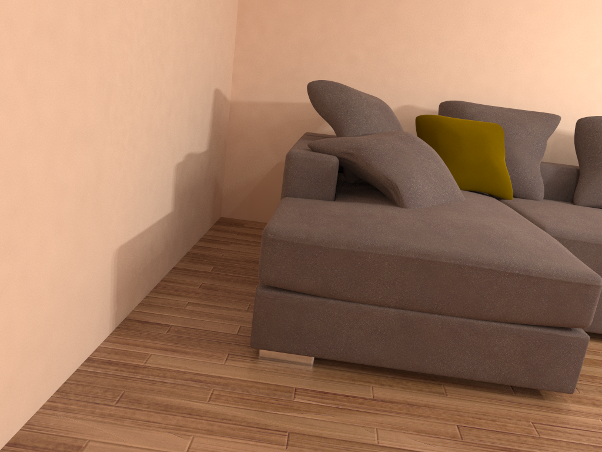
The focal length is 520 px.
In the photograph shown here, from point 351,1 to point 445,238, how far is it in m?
2.31

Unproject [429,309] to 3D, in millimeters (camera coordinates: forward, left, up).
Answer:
(1952, -481, -314)

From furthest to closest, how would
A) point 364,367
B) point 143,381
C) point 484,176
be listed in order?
point 484,176 > point 364,367 > point 143,381

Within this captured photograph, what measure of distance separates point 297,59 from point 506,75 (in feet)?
4.87

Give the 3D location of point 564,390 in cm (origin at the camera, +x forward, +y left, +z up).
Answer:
(199, -101, -63)

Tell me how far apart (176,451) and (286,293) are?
27.1 inches

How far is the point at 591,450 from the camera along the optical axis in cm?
176

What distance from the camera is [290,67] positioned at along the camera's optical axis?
149 inches

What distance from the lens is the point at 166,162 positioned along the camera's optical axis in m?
2.57

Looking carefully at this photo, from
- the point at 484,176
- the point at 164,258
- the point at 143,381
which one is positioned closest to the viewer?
the point at 143,381

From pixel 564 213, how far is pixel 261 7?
2.42m

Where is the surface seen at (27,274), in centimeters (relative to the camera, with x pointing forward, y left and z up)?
(146, 77, -14)

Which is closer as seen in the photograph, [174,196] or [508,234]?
[508,234]

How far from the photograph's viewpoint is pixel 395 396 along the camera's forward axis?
6.34ft

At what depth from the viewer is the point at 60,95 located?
151 centimetres

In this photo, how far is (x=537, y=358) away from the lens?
6.45ft

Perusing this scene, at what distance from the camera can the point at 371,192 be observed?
2.72 m

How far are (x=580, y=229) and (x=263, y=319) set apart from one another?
5.35 ft

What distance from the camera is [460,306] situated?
1.94 metres

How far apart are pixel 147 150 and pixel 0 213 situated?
1.02m

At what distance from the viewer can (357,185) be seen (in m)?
2.93

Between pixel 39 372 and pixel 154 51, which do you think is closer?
pixel 39 372

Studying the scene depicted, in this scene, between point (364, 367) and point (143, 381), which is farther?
point (364, 367)
